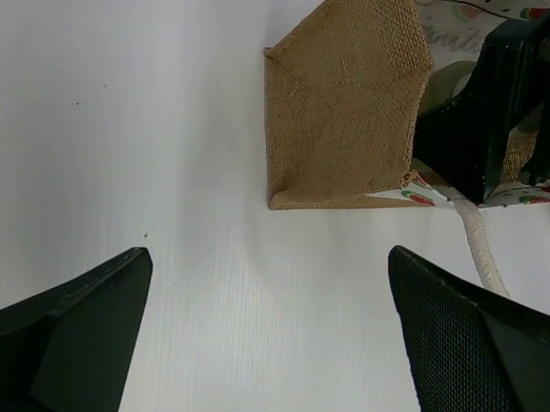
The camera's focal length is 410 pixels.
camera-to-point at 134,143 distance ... 31 centimetres.
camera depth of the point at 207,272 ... 33 centimetres.
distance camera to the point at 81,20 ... 30 centimetres.
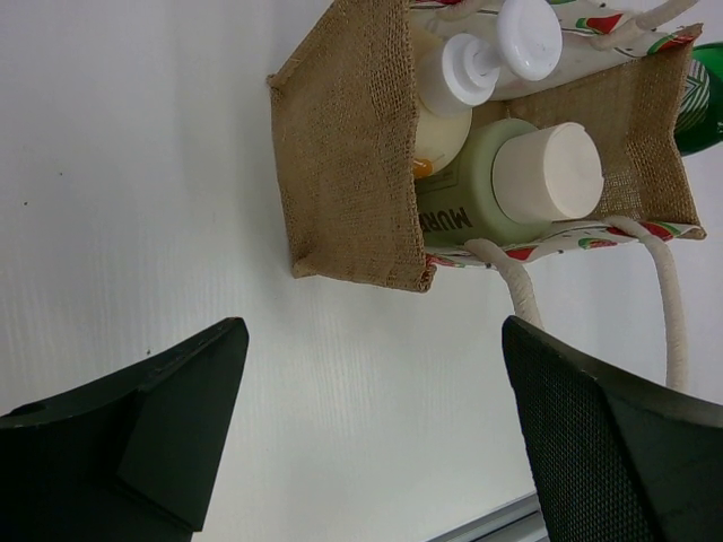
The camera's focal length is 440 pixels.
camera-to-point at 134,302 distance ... 27 centimetres.
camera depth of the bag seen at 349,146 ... 22 centimetres.
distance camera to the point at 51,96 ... 25 centimetres.
